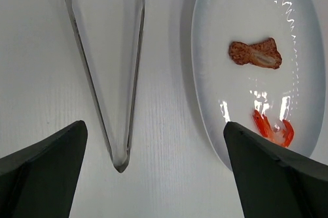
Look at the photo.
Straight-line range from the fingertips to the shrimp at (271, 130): 279 mm.
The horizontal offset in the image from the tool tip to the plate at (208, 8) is 66 mm right.
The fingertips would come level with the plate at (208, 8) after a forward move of 230 mm.
